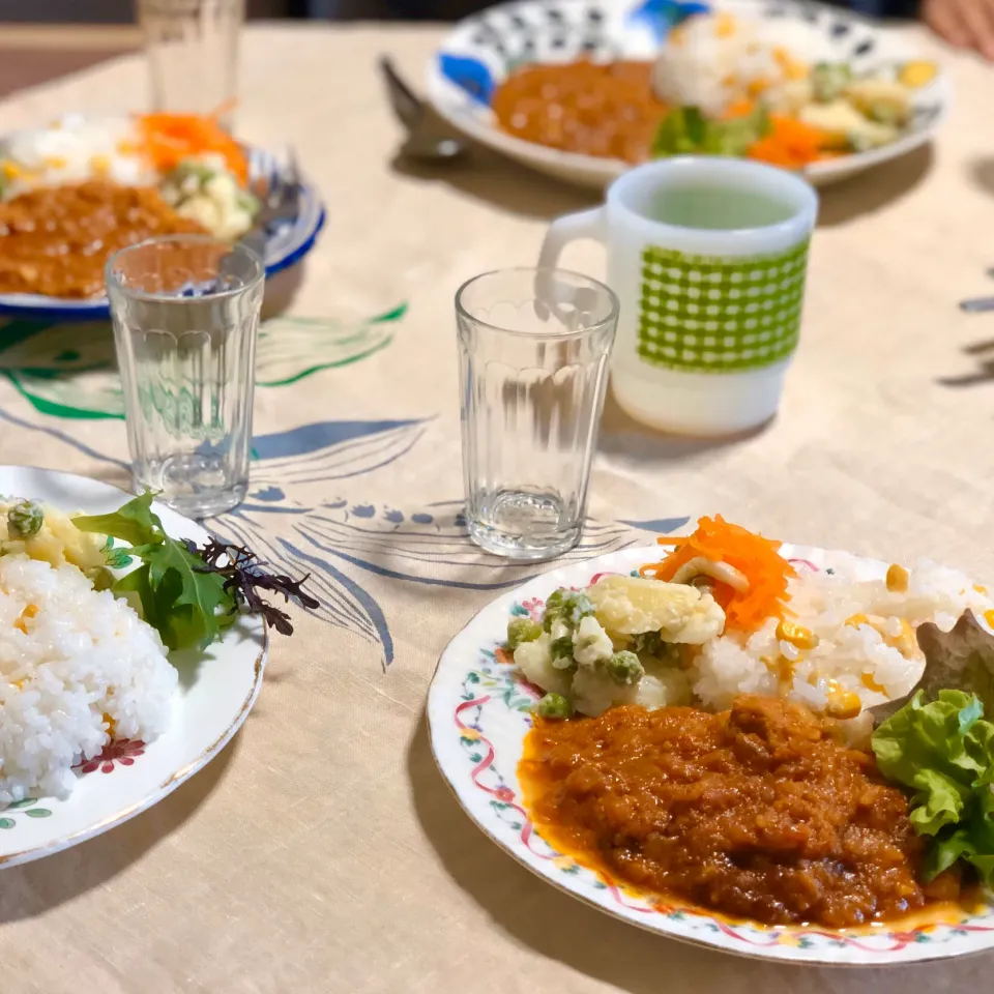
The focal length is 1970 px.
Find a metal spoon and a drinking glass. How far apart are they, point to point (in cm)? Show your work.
Metal spoon: at (419, 121), depth ≈ 92.6 cm
Drinking glass: at (530, 405), depth ≈ 63.6 cm
Difference in the image plane ≈ 15.4 cm
Depth difference = 92.6 - 63.6 = 29.0 cm
Distance = √(difference in the image plane² + depth difference²) = √(15.4² + 29.0²) = 32.8 cm
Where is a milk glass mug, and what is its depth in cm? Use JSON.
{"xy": [700, 287], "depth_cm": 67.6}
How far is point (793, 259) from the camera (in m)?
0.682
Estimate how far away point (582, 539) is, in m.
0.649
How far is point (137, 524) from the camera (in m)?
0.579
